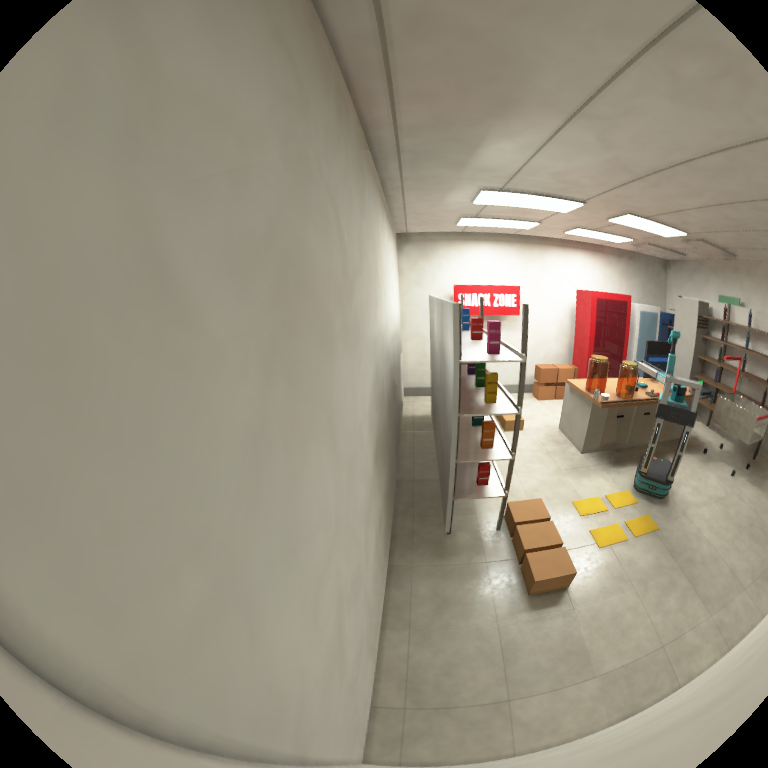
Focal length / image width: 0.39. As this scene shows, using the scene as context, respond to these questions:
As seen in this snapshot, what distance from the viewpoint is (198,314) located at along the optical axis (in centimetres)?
27.7

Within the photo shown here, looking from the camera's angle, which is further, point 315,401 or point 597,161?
point 597,161

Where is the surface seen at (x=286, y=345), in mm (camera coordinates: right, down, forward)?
(-177, -70, 520)

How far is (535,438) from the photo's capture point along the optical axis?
3828mm

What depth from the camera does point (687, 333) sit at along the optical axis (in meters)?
3.299

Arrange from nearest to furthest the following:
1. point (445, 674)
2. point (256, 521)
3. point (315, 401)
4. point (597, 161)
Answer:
point (256, 521) < point (315, 401) < point (445, 674) < point (597, 161)

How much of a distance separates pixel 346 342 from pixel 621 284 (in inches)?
261.16

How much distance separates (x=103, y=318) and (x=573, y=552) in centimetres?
294.1

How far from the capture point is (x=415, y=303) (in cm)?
531.1

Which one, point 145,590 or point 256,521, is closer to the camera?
point 145,590

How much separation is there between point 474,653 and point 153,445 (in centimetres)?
211.8

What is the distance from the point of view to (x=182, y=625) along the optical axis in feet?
0.594

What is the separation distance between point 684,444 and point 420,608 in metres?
2.923

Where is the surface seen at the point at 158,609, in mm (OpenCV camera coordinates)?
(-208, 208, 161)

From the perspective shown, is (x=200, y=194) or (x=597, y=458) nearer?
(x=200, y=194)

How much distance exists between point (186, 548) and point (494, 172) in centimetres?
289.0

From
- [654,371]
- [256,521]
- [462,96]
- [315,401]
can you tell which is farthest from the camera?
[654,371]

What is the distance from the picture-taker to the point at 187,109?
17.7 centimetres

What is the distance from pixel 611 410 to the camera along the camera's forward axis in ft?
10.019

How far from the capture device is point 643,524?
1.895 m

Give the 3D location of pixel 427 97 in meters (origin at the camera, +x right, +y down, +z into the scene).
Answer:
(0.220, -1.446, 0.998)

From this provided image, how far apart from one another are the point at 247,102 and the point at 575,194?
3238 millimetres

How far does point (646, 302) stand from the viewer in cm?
468.0
